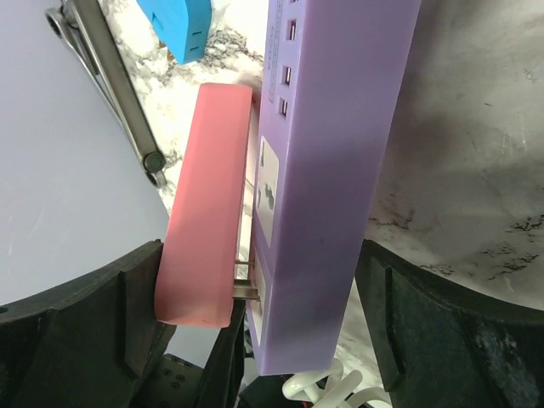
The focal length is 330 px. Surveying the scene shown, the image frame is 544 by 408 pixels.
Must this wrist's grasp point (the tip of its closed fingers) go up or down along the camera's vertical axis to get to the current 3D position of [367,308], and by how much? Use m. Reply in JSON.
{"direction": "down", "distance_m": 0.022}

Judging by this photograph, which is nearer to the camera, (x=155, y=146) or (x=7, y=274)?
(x=155, y=146)

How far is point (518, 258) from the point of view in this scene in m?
0.12

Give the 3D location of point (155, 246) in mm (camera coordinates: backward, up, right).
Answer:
(-142, -17, -50)

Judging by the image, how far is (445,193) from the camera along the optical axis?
0.435 feet

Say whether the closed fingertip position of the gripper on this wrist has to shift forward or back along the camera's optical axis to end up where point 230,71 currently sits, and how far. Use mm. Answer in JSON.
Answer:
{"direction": "forward", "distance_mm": 62}

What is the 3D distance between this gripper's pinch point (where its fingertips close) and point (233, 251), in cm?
1.5

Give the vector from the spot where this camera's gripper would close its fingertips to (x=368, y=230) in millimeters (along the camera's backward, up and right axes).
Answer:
(-30, 6, 57)

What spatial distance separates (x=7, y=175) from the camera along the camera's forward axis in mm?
459

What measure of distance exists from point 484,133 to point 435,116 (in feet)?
0.06

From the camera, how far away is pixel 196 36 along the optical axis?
0.21 metres

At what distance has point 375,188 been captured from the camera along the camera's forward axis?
10.1 cm

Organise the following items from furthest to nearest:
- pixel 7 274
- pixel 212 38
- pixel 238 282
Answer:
pixel 7 274 > pixel 212 38 > pixel 238 282

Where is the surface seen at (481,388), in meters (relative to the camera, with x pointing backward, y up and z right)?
(-0.065, -0.036, 0.041)

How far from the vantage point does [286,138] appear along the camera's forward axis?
3.77 inches

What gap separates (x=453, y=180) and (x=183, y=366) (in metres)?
0.22

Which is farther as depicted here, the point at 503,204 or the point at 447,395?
the point at 503,204

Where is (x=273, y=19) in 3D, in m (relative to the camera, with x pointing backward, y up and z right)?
(-0.121, 0.068, 0.000)

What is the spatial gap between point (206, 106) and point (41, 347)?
0.13 m

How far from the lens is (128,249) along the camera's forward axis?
0.56 meters

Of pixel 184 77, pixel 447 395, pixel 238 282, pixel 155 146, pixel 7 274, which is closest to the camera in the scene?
pixel 447 395

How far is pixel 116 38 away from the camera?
0.35 metres

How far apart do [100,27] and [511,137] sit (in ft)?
1.26

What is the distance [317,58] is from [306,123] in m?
0.02

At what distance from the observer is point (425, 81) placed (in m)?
0.12

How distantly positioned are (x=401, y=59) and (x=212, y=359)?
0.18 m

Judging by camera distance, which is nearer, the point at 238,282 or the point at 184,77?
the point at 238,282
